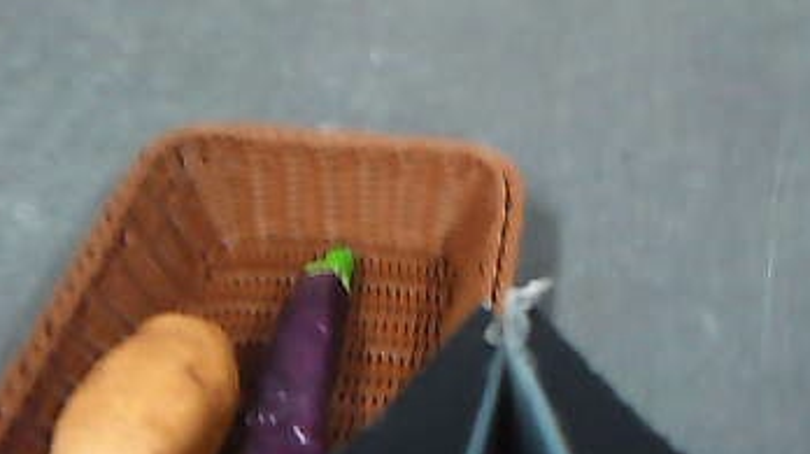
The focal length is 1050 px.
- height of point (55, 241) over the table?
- Its height is 0.0 centimeters.
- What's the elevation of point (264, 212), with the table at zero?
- Its height is 2.1 centimeters.
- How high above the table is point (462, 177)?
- Its height is 5.2 centimeters.
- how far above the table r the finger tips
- I'd estimate 30.3 centimeters.
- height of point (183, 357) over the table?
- It's 6.9 centimeters up.
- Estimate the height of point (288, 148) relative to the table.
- It's 5.9 centimeters up.
